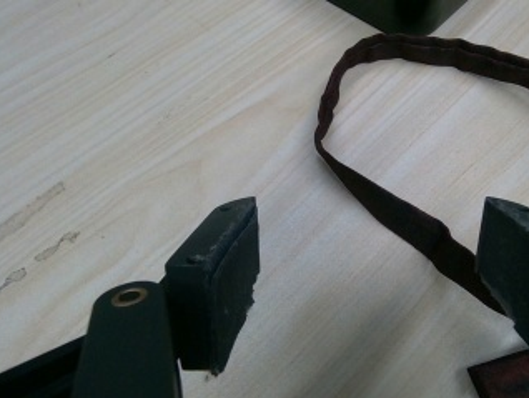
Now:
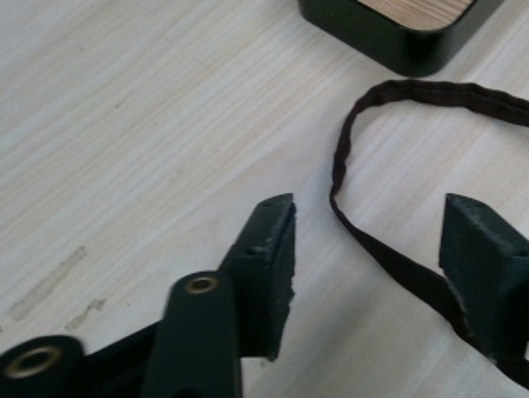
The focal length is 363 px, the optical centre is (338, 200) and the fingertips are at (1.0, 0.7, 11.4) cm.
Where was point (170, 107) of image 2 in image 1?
[163, 58]
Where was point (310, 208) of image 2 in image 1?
[295, 152]
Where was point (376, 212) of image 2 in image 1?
[362, 156]
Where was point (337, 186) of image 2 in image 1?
[323, 130]
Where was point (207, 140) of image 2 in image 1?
[197, 89]
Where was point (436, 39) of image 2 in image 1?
[426, 4]
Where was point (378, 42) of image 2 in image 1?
[370, 5]
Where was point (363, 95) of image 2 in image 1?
[352, 46]
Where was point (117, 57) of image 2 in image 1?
[114, 13]
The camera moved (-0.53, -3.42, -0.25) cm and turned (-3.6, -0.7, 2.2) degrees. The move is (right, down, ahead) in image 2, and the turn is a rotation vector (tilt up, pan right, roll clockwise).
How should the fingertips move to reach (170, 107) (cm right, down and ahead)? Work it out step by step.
In image 1: (163, 58)
Lens distortion: small
Without the rotation = (163, 58) rotated by (3.6, 0.7, -2.2) degrees = (158, 39)
Disparity in y = 39 − 107 = -68 px
Pixels from centre = 39 − 200 = -161 px
Depth = (focal length × move down − pixels from centre × move ahead) / disparity = (363 × (-3.42) − (-161) × (-0.25)) / (-68) = (-1241.46 − 40.25) / (-68) = -1281.71 / (-68) = 18.8 cm
Right of the camera = (x − centre x) × depth / focal length = (170 − 338) × 18.8 / 363 = -8.7 cm
Down from the camera = (y − centre y) × depth / focal length = (107 − 200) × 18.8 / 363 = -4.8 cm
From the fingertips = (right, down, depth) − fingertips = (-8.7, -4.8, 18.8) − (1.0, 0.7, 11.4) = (-9.7, -5.5, 7.4) cm
Would the fingertips close on that exact spot? no
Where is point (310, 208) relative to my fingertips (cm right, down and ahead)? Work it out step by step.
In image 1: (295, 152)
Lens distortion: small
Without the rotation = (295, 152) rotated by (3.6, 0.7, -2.2) degrees = (297, 130)
Disparity in y = 130 − 208 = -78 px
Pixels from centre = 130 − 200 = -70 px
Depth = (focal length × move down − pixels from centre × move ahead) / disparity = (363 × (-3.42) − (-70) × (-0.25)) / (-78) = (-1241.46 − 17.5) / (-78) = -1258.96 / (-78) = 16.1 cm
Right of the camera = (x − centre x) × depth / focal length = (310 − 338) × 16.1 / 363 = -1.2 cm
Down from the camera = (y − centre y) × depth / focal length = (208 − 200) × 16.1 / 363 = 0.4 cm
From the fingertips = (right, down, depth) − fingertips = (-1.2, 0.4, 16.1) − (1.0, 0.7, 11.4) = (-2.2, -0.3, 4.7) cm
Would the fingertips close on that exact spot? no
